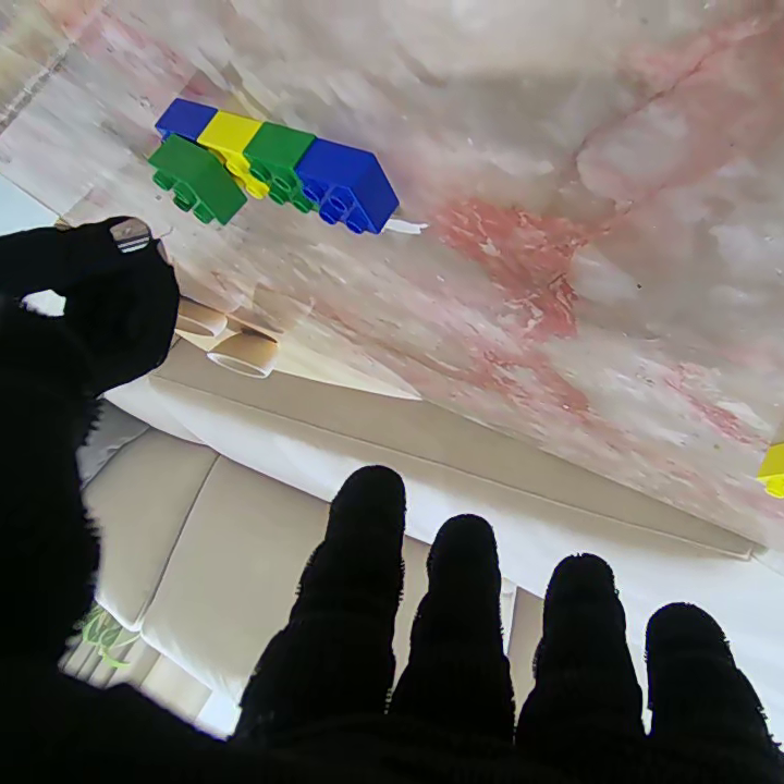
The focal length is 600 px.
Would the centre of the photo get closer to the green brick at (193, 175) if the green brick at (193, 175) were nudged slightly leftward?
no
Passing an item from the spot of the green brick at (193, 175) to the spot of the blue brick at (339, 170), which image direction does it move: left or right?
right
